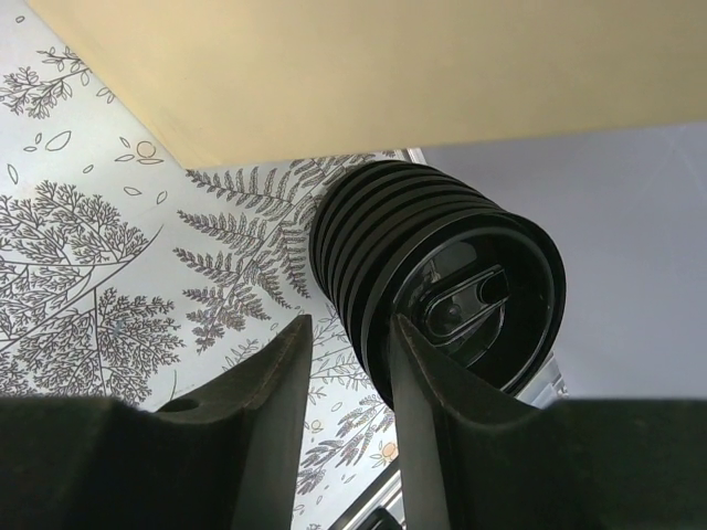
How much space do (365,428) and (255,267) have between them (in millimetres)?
136

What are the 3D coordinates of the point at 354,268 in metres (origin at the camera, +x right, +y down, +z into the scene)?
(0.000, 0.000, 0.175)

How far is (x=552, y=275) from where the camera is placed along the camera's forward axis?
17.6 centimetres

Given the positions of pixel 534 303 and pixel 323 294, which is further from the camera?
pixel 323 294

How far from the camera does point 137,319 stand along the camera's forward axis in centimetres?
20.1

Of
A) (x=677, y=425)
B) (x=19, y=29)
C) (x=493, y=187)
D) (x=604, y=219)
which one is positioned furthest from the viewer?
(x=493, y=187)

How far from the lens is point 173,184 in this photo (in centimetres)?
19.9

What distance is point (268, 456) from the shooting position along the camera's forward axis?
0.262 feet

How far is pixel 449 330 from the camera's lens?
7.27 inches

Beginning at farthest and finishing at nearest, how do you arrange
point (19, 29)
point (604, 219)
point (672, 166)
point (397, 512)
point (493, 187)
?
point (397, 512), point (493, 187), point (604, 219), point (672, 166), point (19, 29)

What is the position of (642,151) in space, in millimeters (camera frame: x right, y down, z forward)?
(137, -56, 203)

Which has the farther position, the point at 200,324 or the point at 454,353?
the point at 200,324

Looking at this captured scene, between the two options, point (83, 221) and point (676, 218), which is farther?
point (676, 218)

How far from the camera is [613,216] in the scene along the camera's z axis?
24.0 centimetres

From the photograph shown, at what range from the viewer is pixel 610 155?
0.22 m

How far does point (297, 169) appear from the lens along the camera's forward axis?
0.755ft

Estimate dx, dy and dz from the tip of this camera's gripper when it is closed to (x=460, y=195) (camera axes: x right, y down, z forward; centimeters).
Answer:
(4.3, -4.8, 2.2)

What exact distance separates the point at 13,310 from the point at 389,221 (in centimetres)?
15.7

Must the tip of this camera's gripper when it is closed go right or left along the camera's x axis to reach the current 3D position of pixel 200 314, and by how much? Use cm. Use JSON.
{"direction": "left", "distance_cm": 7.5}

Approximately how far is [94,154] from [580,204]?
251 millimetres

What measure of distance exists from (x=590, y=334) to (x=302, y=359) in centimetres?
28.4

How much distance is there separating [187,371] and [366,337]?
10.7 centimetres

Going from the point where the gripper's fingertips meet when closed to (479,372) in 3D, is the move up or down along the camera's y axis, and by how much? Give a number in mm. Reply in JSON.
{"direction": "down", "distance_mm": 27}

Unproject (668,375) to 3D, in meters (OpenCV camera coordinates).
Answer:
(0.218, 0.074, 0.298)

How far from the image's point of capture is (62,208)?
0.585ft

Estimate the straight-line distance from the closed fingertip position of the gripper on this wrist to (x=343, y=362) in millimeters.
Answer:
125

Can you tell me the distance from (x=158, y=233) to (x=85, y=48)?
0.08 m
